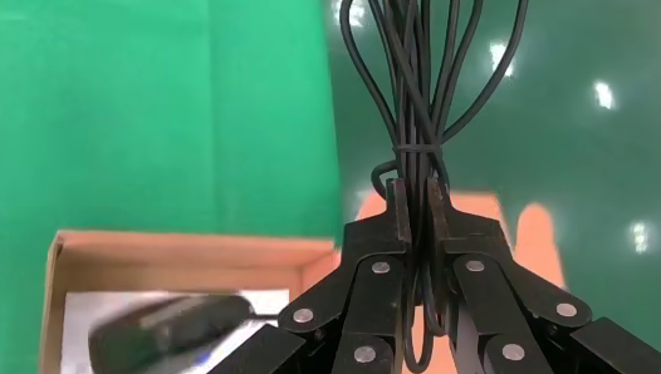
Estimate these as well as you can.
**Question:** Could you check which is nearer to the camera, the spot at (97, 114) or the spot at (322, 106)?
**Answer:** That's the spot at (97, 114).

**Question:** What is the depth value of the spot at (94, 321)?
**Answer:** I'd estimate 339 mm.

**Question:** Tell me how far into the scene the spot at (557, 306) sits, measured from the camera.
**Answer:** Looks like 99 mm.

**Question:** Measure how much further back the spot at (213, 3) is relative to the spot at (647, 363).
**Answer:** About 385 mm further away.

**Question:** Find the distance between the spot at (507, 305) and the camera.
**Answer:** It's 98 mm away.

